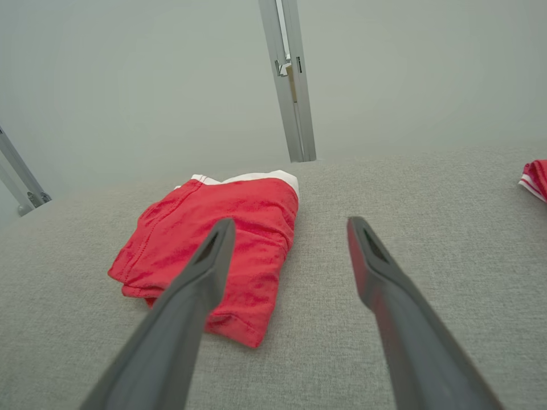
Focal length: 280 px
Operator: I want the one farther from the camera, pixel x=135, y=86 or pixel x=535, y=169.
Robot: Pixel x=135, y=86.
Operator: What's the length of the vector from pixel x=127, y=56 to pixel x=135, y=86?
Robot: 0.078 metres.
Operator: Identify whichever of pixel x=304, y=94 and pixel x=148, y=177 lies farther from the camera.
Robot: Pixel x=148, y=177.
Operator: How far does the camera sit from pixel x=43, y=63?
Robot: 0.803 metres.
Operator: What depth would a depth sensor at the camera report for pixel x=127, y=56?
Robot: 0.742 metres.
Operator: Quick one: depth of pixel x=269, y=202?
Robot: 0.272 metres.
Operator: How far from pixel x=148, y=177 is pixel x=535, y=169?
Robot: 0.959 metres.
